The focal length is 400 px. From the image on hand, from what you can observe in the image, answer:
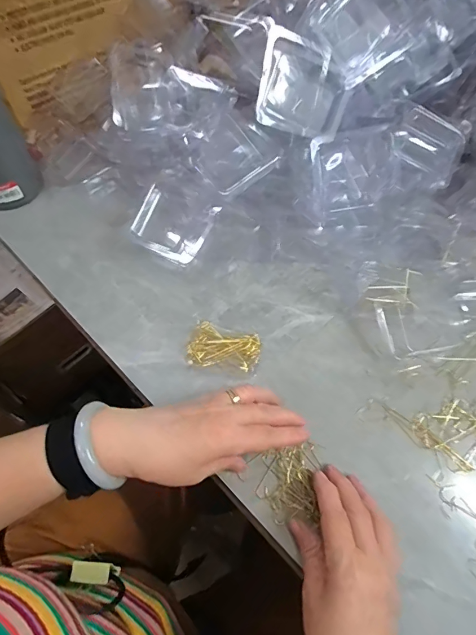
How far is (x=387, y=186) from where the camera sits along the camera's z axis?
1.580ft

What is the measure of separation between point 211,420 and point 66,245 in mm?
305

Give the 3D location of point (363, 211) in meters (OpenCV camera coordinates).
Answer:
(0.153, -0.129, 0.487)

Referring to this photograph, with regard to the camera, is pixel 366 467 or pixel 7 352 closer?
pixel 366 467

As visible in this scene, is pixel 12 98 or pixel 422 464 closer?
pixel 422 464

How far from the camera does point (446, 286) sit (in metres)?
0.47

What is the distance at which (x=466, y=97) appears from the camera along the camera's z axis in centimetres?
53.0

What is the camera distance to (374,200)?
0.48 metres

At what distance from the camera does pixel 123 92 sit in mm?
470

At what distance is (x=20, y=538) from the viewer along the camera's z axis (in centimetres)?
46.5

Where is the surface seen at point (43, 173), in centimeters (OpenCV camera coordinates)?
(-25.1, -18.5, 51.5)

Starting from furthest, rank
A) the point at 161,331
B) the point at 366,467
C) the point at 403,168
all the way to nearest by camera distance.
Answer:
1. the point at 403,168
2. the point at 161,331
3. the point at 366,467

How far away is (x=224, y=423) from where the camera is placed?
0.32 meters

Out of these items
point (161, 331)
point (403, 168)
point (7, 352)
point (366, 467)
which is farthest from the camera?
point (7, 352)

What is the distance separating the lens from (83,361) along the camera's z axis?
1.05m

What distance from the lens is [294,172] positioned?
48.7cm

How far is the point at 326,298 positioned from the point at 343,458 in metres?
0.18

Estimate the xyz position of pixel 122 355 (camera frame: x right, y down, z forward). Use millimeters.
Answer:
(-119, 39, 413)

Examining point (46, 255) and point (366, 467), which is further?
point (46, 255)

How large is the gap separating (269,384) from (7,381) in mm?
710

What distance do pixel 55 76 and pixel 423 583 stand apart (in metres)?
0.68

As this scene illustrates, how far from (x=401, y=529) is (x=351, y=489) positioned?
59mm

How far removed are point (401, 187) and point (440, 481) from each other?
329mm
